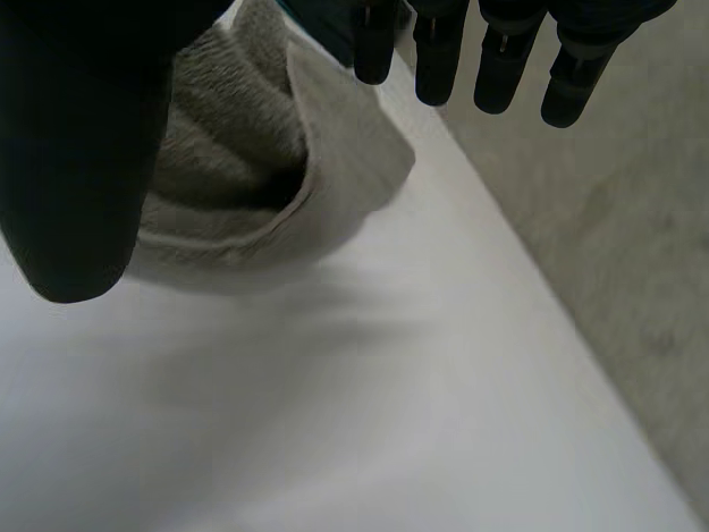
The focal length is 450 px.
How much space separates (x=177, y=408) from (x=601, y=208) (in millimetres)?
560

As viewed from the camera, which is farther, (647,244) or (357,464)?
(647,244)

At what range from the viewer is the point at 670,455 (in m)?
0.490

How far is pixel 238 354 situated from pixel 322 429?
0.051 m

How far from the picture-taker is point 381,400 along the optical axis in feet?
0.789

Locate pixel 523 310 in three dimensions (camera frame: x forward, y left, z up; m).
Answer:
(0.468, -0.177, -0.046)

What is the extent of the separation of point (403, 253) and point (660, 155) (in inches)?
15.02

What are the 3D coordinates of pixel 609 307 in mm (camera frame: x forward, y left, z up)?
(544, -312, -51)

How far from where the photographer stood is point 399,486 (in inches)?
8.46

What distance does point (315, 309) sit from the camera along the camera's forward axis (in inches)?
9.77

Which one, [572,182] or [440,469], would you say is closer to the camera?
[440,469]

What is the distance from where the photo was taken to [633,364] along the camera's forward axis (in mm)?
522

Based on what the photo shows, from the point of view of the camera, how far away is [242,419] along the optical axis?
181mm

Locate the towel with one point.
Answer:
[250, 163]

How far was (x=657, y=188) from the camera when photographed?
520mm

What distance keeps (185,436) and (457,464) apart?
0.157 meters

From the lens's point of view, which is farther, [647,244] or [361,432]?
[647,244]

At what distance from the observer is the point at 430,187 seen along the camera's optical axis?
19.30 inches
